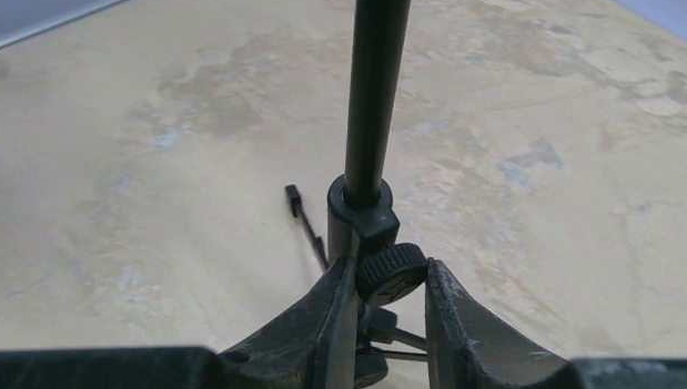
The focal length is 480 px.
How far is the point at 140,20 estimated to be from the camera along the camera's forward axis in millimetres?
428

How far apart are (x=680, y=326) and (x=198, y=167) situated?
0.335m

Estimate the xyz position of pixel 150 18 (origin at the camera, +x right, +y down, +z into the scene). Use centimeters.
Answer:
(-16.1, -14.9, 43.0)

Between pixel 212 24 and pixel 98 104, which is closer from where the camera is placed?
pixel 98 104

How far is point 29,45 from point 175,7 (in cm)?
11.6

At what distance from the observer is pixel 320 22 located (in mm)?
439

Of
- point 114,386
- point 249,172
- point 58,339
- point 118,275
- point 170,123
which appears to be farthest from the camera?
point 170,123

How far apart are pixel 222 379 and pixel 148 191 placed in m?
0.312

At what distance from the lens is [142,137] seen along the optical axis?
35.4cm

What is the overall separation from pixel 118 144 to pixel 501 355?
1.102 ft

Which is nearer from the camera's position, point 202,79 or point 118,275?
point 118,275

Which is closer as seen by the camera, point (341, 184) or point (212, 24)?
point (341, 184)

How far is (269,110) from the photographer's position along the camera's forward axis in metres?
0.374

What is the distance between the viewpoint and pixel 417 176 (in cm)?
34.4

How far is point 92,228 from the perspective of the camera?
1.021 ft

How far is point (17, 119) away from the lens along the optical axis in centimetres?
36.0

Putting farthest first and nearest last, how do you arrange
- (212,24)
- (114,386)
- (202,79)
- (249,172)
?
(212,24), (202,79), (249,172), (114,386)

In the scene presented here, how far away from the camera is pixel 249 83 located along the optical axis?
390mm

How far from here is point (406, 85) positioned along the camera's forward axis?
39.7cm

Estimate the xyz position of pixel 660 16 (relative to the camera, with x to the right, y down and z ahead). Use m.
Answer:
(0.340, -0.192, 0.485)

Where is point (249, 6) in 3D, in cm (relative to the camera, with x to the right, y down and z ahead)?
(-8.3, -16.9, 44.8)

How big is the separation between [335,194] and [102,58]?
1.108 feet

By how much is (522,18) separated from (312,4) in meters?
0.203
